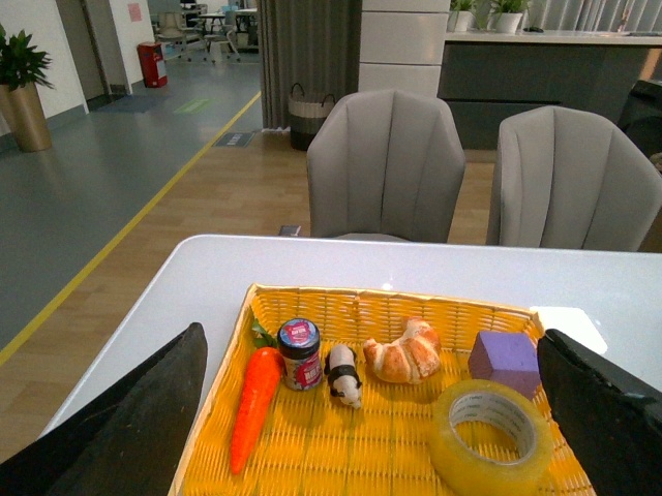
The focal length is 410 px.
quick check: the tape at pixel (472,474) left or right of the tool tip The tape at pixel (472,474)? right.
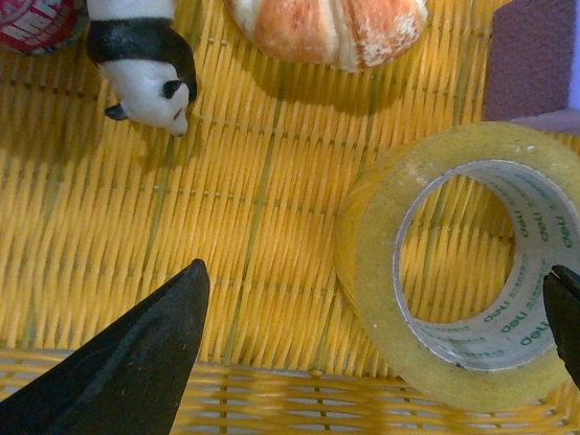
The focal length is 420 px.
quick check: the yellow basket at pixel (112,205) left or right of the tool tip The yellow basket at pixel (112,205)? left.
